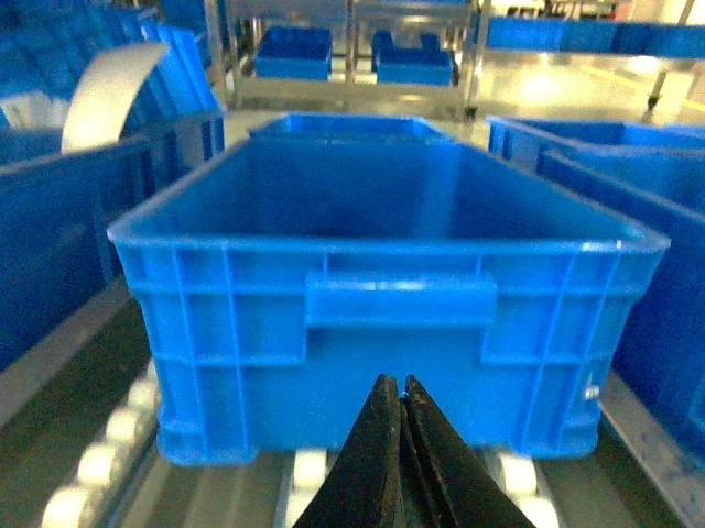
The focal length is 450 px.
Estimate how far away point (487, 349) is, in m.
0.271
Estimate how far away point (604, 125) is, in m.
1.024
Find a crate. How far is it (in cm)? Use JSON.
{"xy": [300, 270], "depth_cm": 23.8}
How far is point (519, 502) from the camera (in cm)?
29.5
